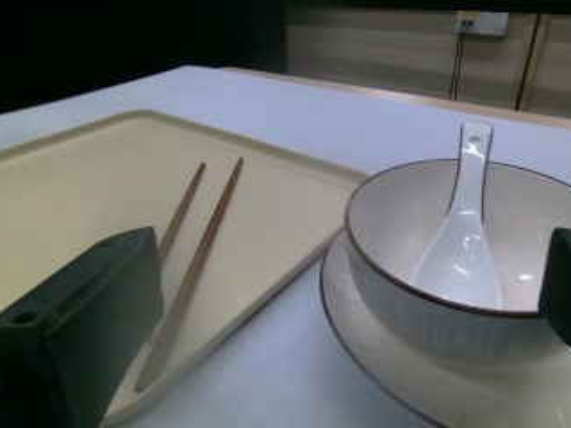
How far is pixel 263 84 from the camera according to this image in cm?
63.9

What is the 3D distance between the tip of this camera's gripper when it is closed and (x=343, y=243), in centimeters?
11.9

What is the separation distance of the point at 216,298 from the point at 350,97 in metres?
0.399

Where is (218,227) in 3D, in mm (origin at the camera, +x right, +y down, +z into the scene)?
(-50, 10, 299)

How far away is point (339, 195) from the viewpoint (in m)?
0.322

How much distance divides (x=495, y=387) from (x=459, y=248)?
0.213 feet

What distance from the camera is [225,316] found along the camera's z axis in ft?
0.738

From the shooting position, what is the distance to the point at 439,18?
142.9cm

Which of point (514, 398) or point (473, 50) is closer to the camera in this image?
point (514, 398)

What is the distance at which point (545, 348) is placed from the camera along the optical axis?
0.421ft

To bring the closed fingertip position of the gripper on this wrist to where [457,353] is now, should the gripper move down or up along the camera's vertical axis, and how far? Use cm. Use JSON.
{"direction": "down", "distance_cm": 4.6}

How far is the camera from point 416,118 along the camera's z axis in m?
0.463

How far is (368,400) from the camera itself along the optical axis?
0.579 ft

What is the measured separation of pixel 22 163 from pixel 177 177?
19.0 centimetres

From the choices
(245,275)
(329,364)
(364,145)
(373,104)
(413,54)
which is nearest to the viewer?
(329,364)

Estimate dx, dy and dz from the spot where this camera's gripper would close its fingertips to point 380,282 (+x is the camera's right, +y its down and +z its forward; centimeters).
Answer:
(1.9, 2.0, 3.3)

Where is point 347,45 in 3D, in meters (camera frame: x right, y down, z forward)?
(0.285, -0.774, 1.758)

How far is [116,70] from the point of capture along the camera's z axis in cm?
89.2

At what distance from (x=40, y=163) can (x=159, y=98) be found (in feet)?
0.743

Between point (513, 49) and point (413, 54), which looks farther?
point (413, 54)

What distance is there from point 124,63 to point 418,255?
2.962 ft

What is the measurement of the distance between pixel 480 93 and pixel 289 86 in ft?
3.753

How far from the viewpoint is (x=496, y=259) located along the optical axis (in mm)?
195

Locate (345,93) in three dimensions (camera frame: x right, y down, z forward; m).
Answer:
(0.088, -0.176, 0.562)

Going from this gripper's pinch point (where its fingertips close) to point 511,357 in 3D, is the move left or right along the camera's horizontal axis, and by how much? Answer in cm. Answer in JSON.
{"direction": "right", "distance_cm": 6.3}

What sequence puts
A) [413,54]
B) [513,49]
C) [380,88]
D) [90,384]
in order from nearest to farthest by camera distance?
[90,384], [513,49], [413,54], [380,88]

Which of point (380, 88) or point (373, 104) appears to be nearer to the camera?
point (373, 104)
